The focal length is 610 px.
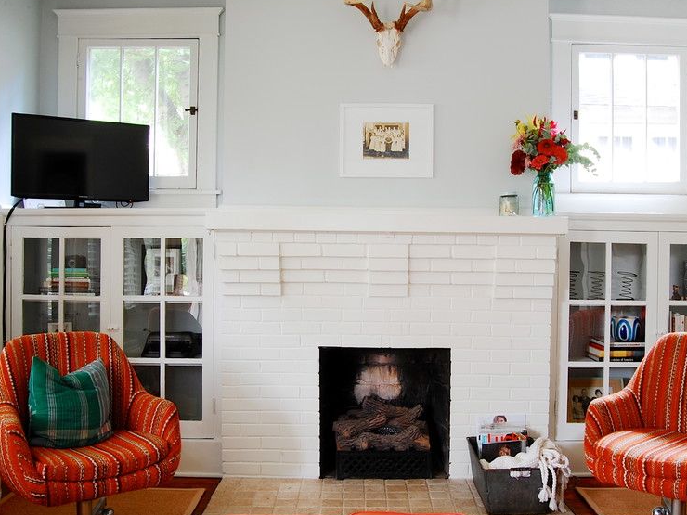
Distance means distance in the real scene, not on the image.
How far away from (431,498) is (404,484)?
0.68 ft

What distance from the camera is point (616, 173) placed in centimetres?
358

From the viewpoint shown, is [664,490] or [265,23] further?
[265,23]

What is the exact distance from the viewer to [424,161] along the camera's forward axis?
3.23 meters

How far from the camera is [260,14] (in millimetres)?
3277

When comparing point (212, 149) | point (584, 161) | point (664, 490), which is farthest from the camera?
point (212, 149)

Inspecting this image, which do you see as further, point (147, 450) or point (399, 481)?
point (399, 481)

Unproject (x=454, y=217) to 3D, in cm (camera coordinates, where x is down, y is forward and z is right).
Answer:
(-20, 303, 56)

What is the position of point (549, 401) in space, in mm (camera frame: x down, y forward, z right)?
(777, 3202, 1111)

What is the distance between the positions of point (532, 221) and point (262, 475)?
1.93 m

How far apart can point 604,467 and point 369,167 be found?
183 cm

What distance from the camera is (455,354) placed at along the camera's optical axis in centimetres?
316

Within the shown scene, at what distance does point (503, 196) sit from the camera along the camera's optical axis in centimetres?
310

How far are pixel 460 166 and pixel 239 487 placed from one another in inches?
79.4

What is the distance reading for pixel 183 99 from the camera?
3652 mm

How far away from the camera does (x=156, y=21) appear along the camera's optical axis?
11.9 ft

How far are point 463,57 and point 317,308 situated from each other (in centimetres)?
155

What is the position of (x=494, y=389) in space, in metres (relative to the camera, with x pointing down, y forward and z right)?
(0.70, 3.16, 0.80)

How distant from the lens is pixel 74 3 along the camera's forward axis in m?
3.72

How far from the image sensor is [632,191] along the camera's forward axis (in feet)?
11.7

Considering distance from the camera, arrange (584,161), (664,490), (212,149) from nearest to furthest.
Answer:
1. (664,490)
2. (584,161)
3. (212,149)

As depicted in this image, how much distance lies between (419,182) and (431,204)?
14 cm
